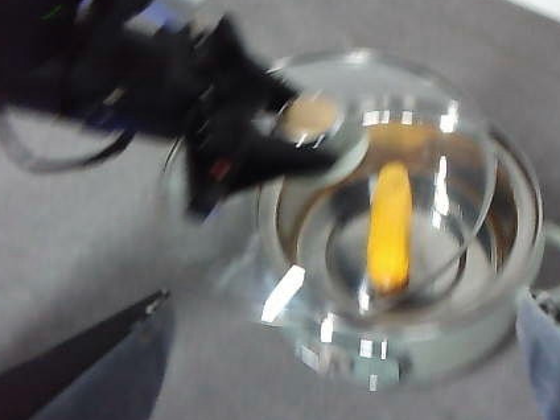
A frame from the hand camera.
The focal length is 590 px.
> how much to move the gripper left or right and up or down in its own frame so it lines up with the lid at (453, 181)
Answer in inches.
Right 3.6 inches, then down 4.7 inches.
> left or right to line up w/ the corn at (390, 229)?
Right.
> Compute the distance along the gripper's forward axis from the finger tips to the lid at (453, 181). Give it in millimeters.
Roughly 418 millimeters.
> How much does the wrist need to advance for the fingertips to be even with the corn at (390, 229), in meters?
Roughly 0.378 meters.
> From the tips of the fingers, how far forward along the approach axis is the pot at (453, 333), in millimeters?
Roughly 258 millimeters.
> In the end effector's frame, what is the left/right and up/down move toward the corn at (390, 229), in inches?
Right 1.2 inches, then down 5.9 inches.
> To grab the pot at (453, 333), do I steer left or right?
Right.
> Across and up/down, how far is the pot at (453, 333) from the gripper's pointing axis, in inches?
Right 2.7 inches, then down 7.0 inches.
